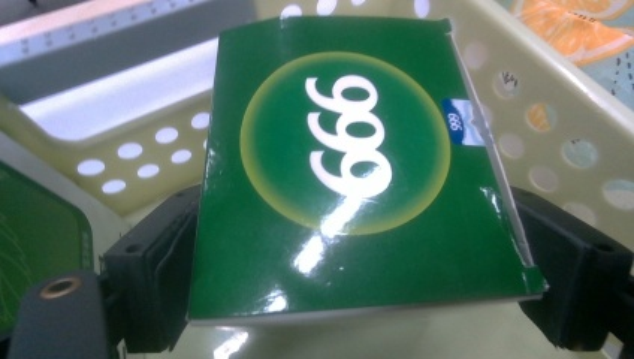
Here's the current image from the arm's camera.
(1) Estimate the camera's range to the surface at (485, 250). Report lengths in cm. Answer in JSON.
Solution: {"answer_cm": 7.3}
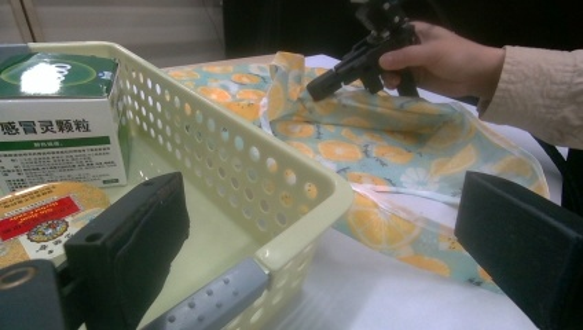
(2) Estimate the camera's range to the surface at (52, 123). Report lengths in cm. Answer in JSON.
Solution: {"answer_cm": 19.4}
